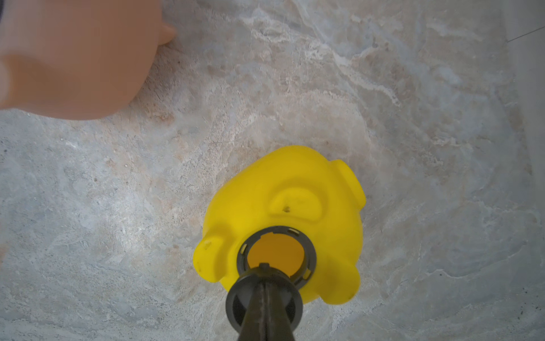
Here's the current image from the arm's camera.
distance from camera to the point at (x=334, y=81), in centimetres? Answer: approximately 20.8 cm
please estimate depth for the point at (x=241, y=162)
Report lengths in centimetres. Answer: approximately 19.9 cm
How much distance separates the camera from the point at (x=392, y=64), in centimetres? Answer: approximately 22.0 cm
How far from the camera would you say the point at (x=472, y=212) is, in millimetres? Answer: approximately 262 mm
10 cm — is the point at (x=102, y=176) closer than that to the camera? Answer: no
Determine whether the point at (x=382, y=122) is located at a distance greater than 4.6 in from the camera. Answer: yes
